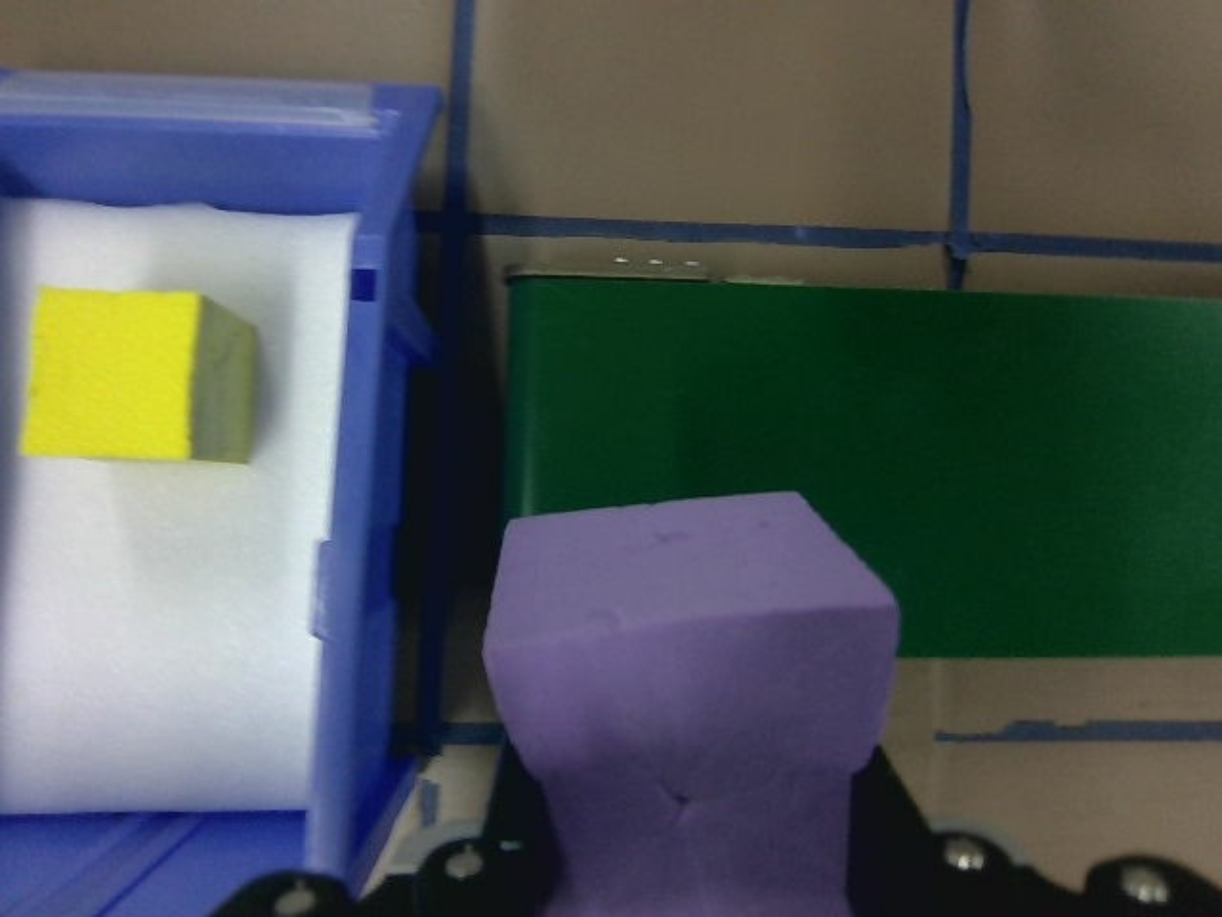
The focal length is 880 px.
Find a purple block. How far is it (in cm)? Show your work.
Pixel: (688, 650)
Endpoints: (495, 704), (886, 704)
Size in the image = 886 - 495 = 391 px
Actual size: about 5.9 cm
Distance = focal length * actual size / size in the image = 880 * 5.9 / 391 = 13.3 cm
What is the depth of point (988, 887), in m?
0.10
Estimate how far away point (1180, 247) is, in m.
0.43
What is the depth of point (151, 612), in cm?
36.9
